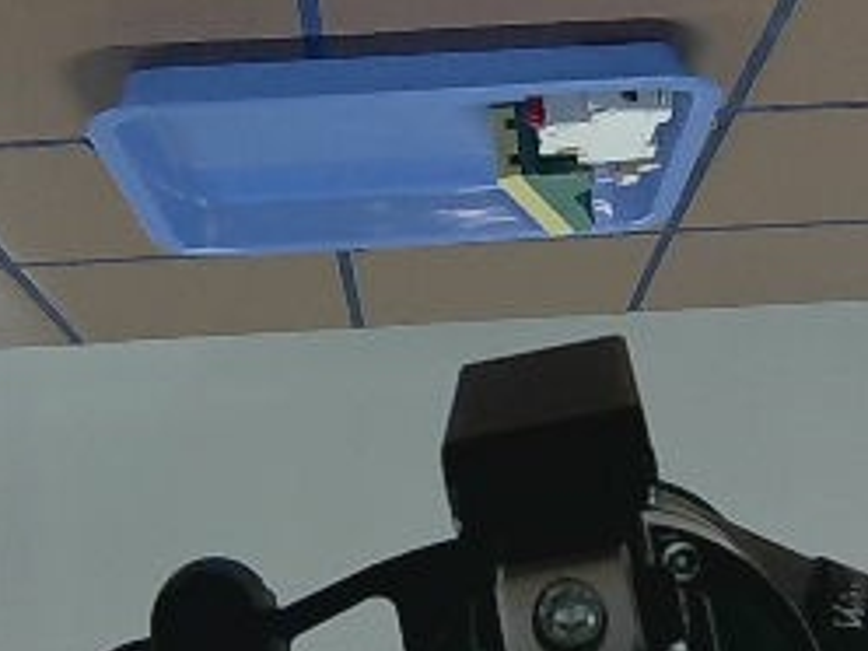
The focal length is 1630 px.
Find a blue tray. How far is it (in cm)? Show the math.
Pixel: (313, 155)
Edge pixels: (111, 165), (706, 135)
Apparent size = sqrt((706 - 111)^2 + (165 - 135)^2) = 596 px
Actual size ≈ 33.1 cm
Depth = focal length * actual size / apparent size = 1630 * 33.1 / 596 = 90.5 cm
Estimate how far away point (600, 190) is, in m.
0.980
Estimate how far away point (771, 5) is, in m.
0.816
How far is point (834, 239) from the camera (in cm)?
124.3
